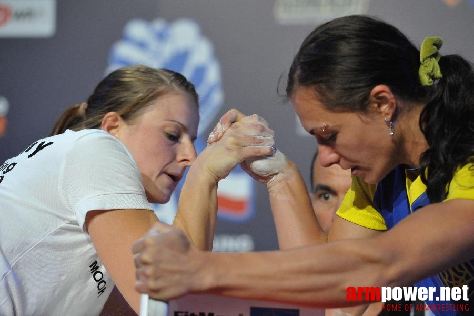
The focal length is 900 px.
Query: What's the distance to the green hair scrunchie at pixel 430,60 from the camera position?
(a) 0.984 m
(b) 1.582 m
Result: (b) 1.582 m
